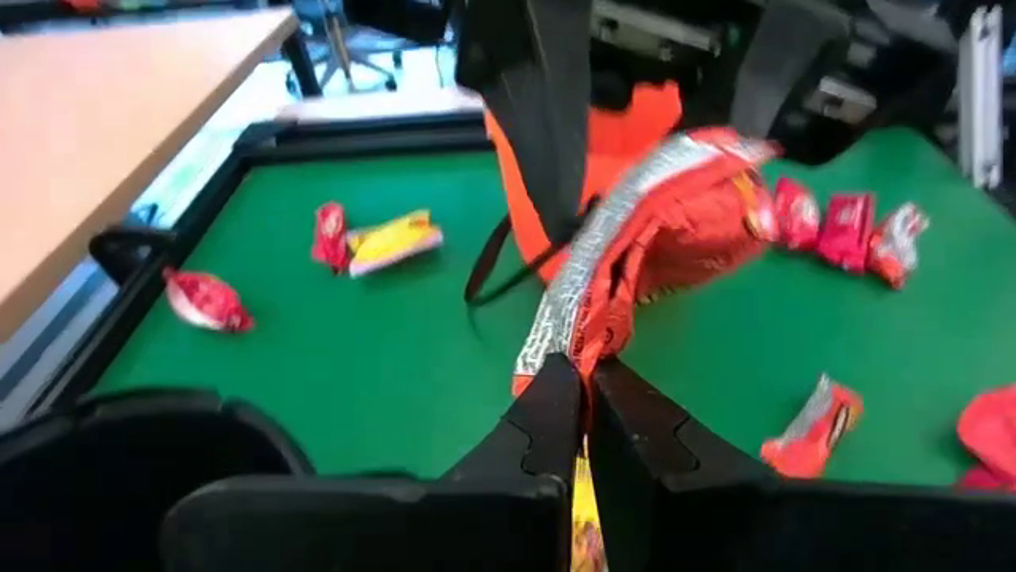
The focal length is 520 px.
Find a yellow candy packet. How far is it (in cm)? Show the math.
Pixel: (386, 243)
Edge pixels: (353, 254), (437, 226)
Apparent size = √((437 - 353)² + (254 - 226)²) = 89 px
True size ≈ 7.4 cm
Distance from the camera = focal length · true size / apparent size = 520 · 7.4 / 89 = 43.2 cm
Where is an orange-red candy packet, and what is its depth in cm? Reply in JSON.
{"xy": [796, 453], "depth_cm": 27.3}
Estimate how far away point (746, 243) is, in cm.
11.4
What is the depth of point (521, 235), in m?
0.37
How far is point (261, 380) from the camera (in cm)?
36.1
